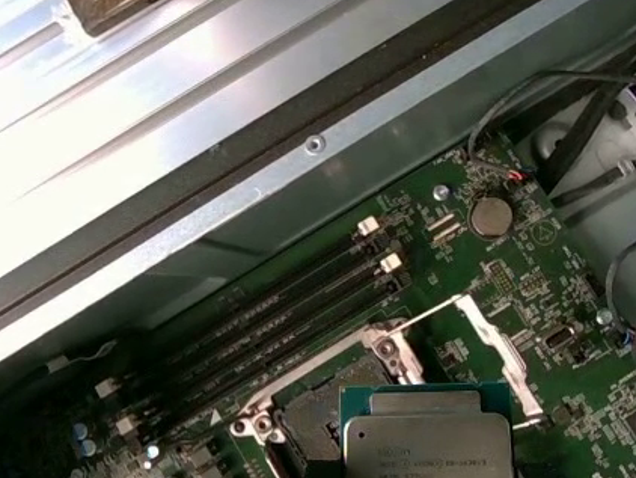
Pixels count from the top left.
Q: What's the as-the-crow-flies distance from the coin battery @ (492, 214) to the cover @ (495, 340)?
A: 0.062 m
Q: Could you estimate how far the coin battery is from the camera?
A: 0.295 m
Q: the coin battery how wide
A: 0.021 m
